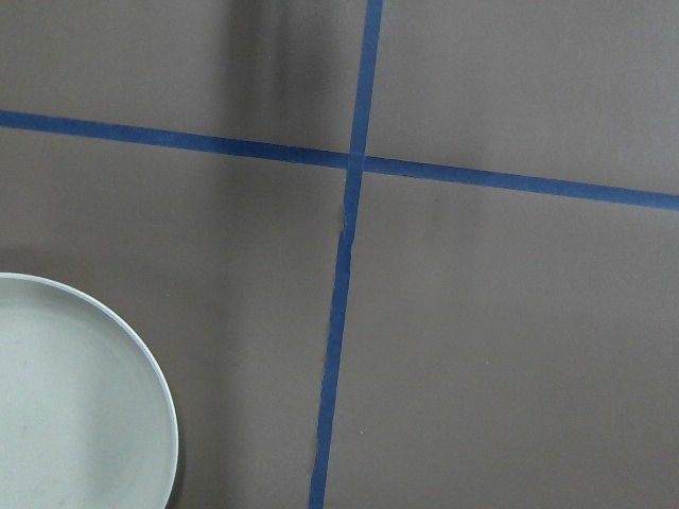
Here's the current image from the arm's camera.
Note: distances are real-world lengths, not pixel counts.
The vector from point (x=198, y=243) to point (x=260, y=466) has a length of 15 cm.
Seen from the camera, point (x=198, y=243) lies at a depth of 31 cm.
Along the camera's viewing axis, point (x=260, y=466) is 32 cm out.
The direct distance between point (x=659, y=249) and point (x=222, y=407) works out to 31 cm.
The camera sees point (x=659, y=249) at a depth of 33 cm.
